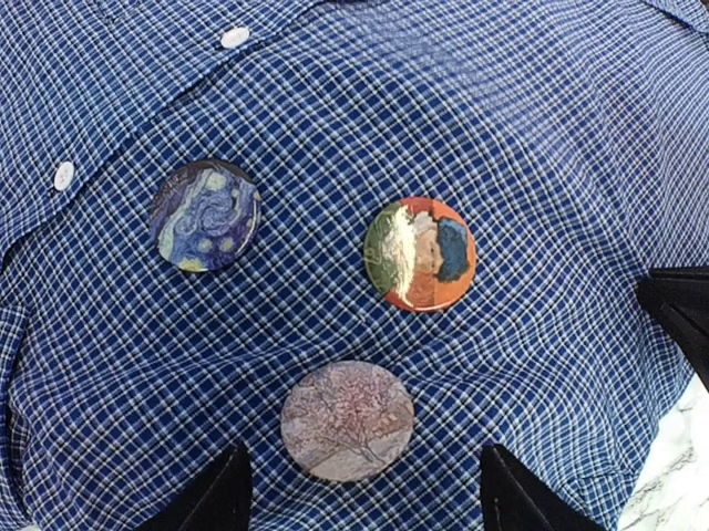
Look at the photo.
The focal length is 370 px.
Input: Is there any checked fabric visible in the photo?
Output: Yes, there is checked fabric visible in the photo.
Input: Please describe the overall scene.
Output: A blue and white checked garment with white buttons is spread over a pale, marbled surface. Three round pins bearing painted artwork rest on the fabric, and black gripper parts are visible along the bottom and right edges.
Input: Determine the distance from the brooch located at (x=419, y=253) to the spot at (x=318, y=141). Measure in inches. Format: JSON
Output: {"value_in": 2.3}
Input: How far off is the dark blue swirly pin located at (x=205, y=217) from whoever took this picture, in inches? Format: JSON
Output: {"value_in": 5.0}
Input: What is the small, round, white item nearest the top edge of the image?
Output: It is a shirt button.
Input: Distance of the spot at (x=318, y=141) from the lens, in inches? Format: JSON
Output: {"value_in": 5.4}
